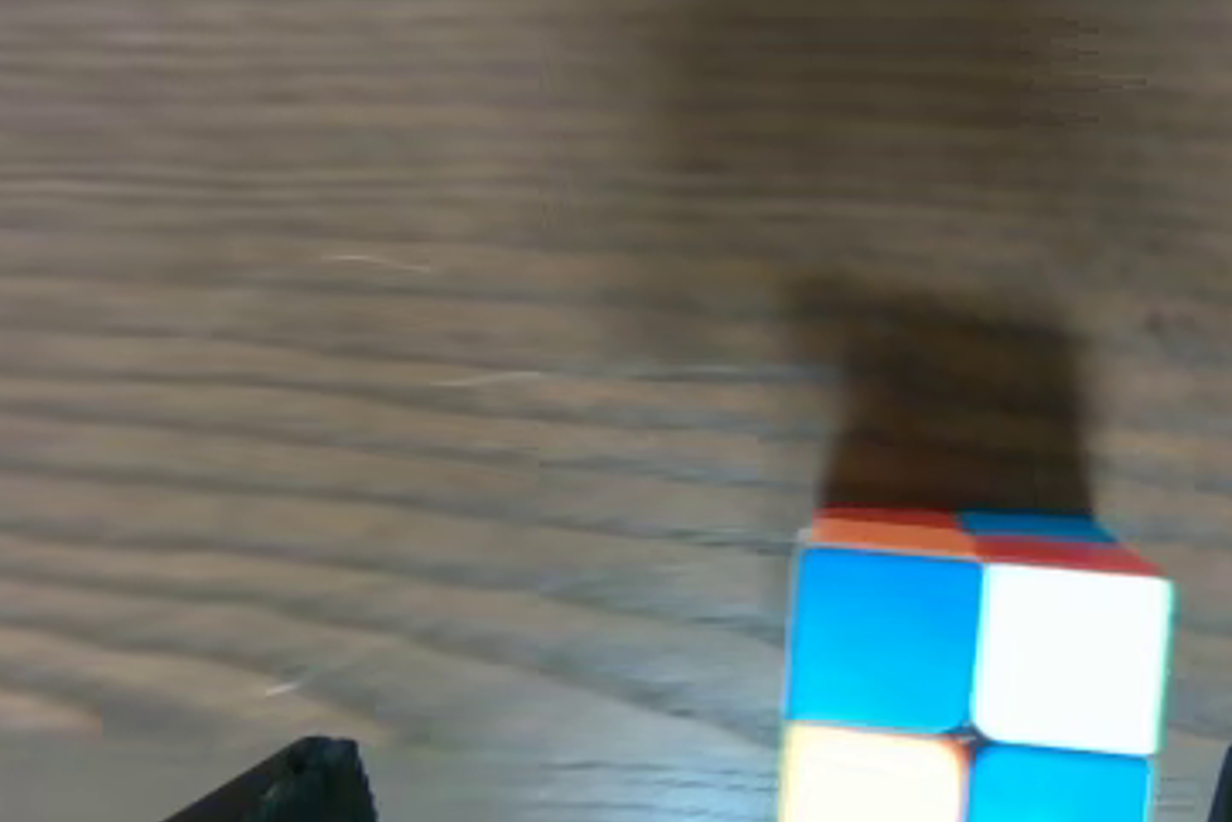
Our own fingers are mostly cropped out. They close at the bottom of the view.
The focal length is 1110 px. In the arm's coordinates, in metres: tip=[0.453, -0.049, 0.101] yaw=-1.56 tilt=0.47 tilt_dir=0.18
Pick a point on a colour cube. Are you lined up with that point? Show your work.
Colour cube: pixel (981, 625)
Going straight down, the gripper lands at: (793, 656)
Offset right in the picture: about 0.026 m
Offset up in the picture: about 0.006 m
Picture right, in the arm's axes = (cos(yaw), sin(yaw)) = (cos(-1.56), sin(-1.56)) = (0.011, -1.000)
Picture up, in the arm's axes = (-sin(yaw), cos(yaw)) = (1.000, 0.011)
Move = offset right * picture right + offset up * picture up = 0.026 * (0.011, -1.000) + 0.006 * (1.000, 0.011) = (0.006, -0.026) m
New position = tip + move = (0.453, -0.049) + (0.006, -0.026) = (0.459, -0.075) m
Length of the move = sqrt(0.006^2 + (-0.026)^2) = 0.027 m
Lined up (within 0.02 m)? 0.027 >= 0.02, so no
